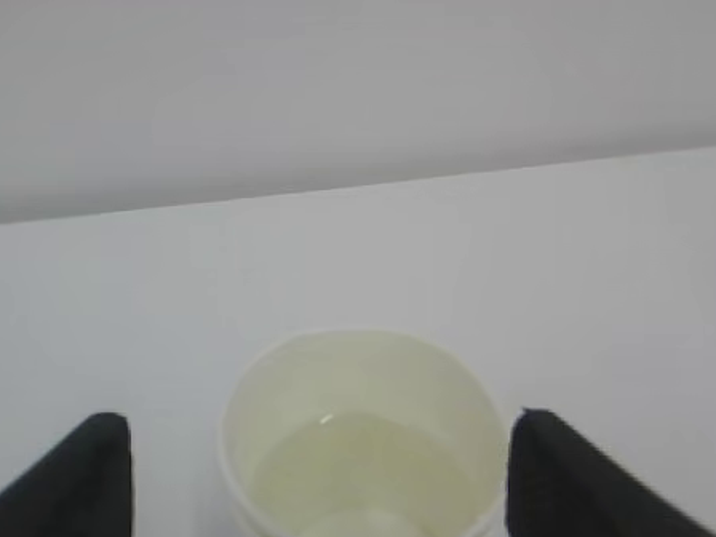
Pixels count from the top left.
(1) How far is the cup at (365, 502) located from pixel (430, 405), in metres? Round it. Leave out the unit.
Solution: 0.04
(2) What's the camera-distance offset of pixel (672, 34) beyond pixel (32, 446), in metres? Round it. Leave out the unit.
Solution: 0.17
(3) I want to know how far pixel (298, 437) is from pixel (529, 397). I need it in metres. Round it. Leave out the unit.
Solution: 0.13
(4) Depth to the cup at (365, 502), please. I need it in metres. Round it. Leave out the unit.
Solution: 0.23
